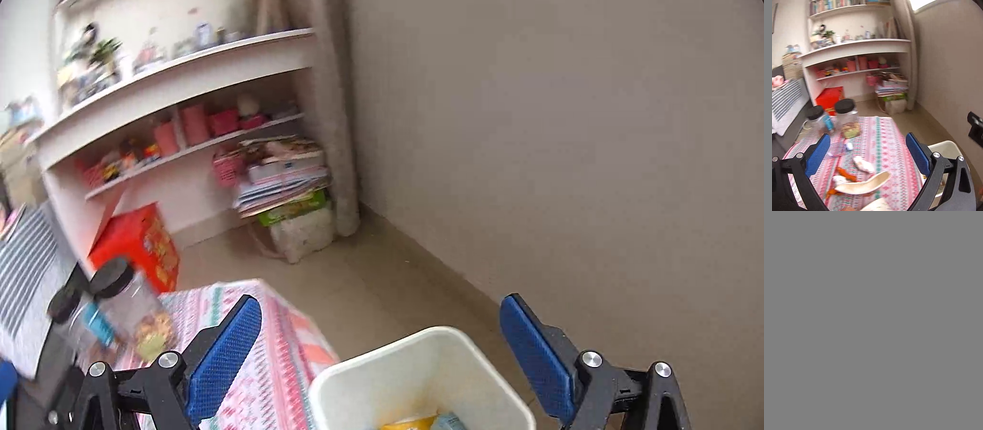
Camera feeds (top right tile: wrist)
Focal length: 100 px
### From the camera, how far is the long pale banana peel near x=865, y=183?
about 19.7 cm

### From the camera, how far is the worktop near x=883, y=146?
about 40.2 cm

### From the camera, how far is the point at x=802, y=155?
about 5.7 cm

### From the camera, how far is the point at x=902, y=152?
about 37.3 cm

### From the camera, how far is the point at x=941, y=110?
about 71.4 cm

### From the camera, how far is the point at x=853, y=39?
about 98.1 cm

